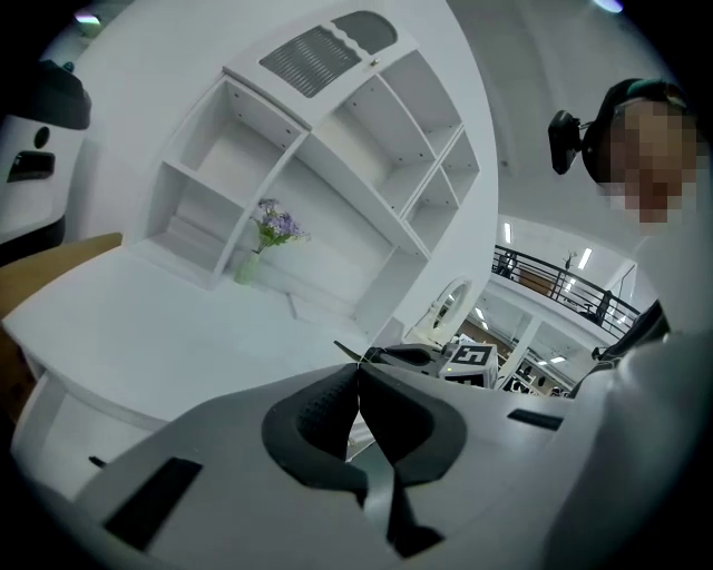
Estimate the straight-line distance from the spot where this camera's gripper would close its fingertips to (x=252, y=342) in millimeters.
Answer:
369

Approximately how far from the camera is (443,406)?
0.05 meters

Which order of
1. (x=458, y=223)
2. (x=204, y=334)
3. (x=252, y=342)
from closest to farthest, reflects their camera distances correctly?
1. (x=204, y=334)
2. (x=252, y=342)
3. (x=458, y=223)

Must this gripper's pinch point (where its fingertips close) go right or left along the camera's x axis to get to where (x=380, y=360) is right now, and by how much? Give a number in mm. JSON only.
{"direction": "right", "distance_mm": 34}

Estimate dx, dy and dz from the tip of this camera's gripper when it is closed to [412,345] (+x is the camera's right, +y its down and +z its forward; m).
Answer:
(0.104, 0.072, 0.210)

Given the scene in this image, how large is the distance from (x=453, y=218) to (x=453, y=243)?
58.4 centimetres

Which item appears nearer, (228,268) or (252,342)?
(252,342)

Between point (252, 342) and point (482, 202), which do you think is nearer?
point (252, 342)

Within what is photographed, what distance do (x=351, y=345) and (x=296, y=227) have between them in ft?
1.66

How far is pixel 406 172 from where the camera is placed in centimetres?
67.5

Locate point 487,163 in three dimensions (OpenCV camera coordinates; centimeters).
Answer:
(121.0, -113.1, 112.6)

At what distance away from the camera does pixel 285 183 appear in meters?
0.57

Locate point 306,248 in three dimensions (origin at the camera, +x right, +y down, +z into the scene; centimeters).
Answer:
(-22.6, -15.9, 72.6)

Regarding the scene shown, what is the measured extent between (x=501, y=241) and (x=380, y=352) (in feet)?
21.67

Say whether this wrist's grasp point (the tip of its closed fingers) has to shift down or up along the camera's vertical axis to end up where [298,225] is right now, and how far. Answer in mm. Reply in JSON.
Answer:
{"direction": "up", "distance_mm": 239}

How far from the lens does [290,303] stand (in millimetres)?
683

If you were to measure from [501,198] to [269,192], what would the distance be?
6.08 m

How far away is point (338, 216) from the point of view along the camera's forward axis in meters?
0.74

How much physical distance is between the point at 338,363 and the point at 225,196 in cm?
57.3

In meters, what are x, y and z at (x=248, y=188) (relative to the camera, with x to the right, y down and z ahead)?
(-0.405, -0.358, 0.515)

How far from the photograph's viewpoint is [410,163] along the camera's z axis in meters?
0.68

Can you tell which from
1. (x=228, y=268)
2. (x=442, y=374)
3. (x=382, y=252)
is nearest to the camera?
(x=442, y=374)

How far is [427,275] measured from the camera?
124.5cm

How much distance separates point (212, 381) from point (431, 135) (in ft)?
4.04

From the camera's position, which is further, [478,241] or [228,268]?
[478,241]

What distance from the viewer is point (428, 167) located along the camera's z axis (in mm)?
586

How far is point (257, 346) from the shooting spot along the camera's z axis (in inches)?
14.03
